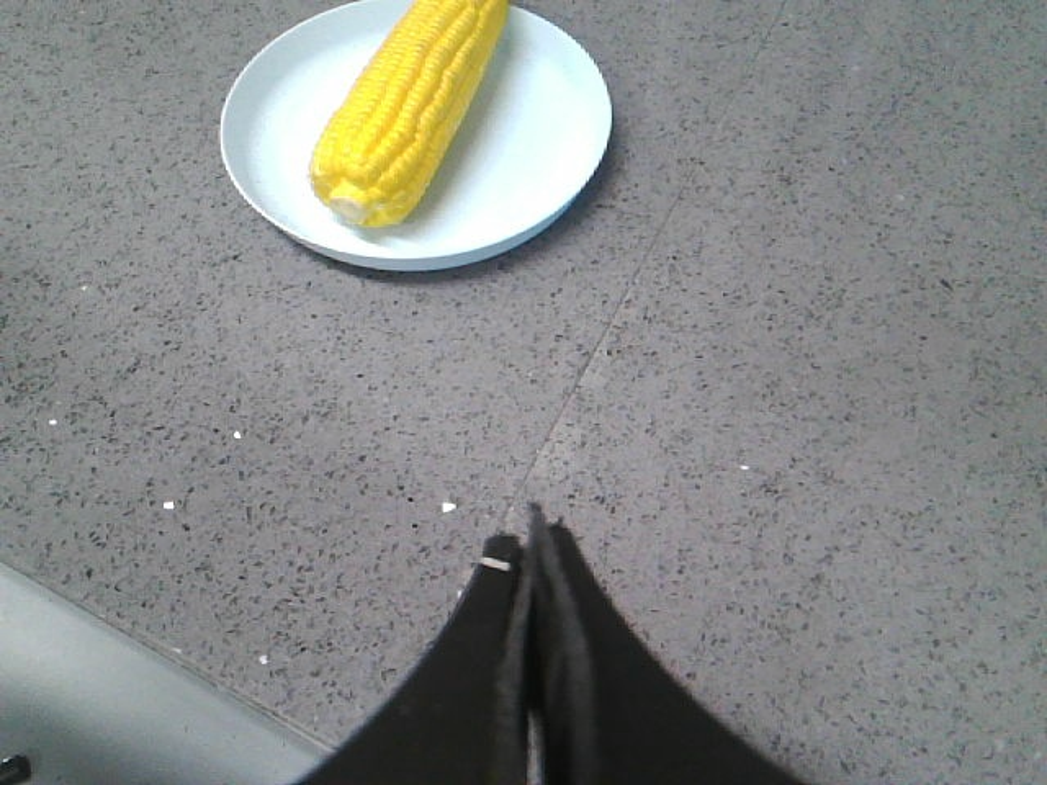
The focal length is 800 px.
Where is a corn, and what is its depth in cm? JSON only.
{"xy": [380, 151], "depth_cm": 33.6}
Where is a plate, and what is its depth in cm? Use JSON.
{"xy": [529, 146], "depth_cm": 39.9}
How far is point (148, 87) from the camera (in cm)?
42.4
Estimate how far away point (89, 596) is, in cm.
28.3
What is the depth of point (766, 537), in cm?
29.3
